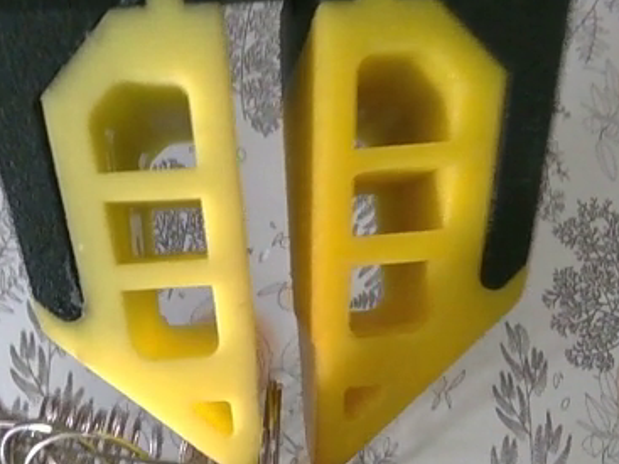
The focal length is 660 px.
So how far away from us is the point at (368, 390) in this picture in cm? Number only. Answer: 8.6
What distance is the point at (582, 22) from the camera at in cm? Number only. Answer: 35.2
Distance from the point at (274, 206) to the point at (360, 351) in cm? Number only. Answer: 21.2
For this image, determine the depth of the point at (555, 449). Answer in cm. Number only. Answer: 28.3
